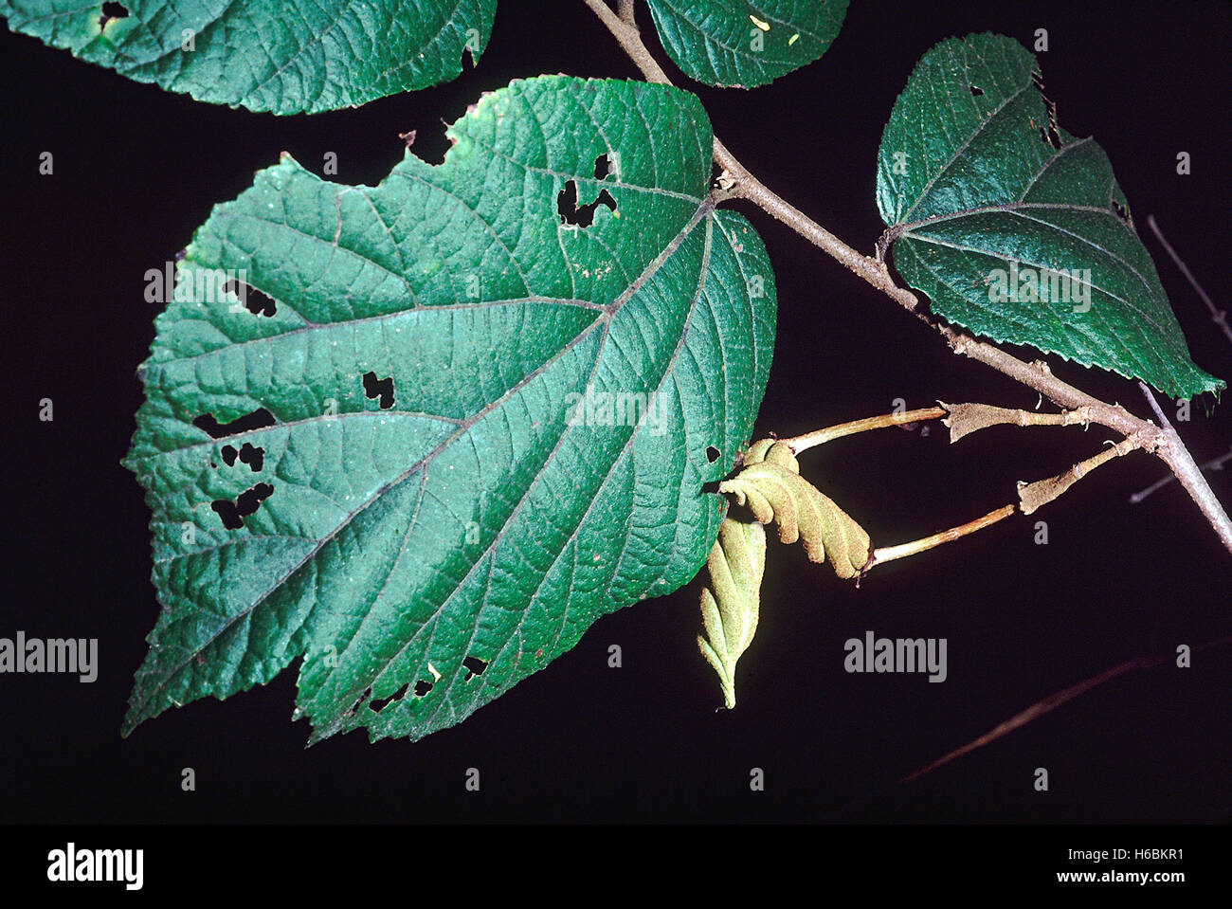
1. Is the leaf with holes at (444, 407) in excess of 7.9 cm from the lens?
yes
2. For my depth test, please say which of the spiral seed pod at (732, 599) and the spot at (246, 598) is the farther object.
The spiral seed pod at (732, 599) is more distant.
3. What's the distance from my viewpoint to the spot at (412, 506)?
The camera is 17.9 cm from the spot at (412, 506).
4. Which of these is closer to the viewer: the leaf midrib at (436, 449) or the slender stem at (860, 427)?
The leaf midrib is closest.
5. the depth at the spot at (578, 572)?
About 19.3 cm from the camera.
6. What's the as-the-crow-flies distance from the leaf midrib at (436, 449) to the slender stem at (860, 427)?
Close to 7.8 cm.
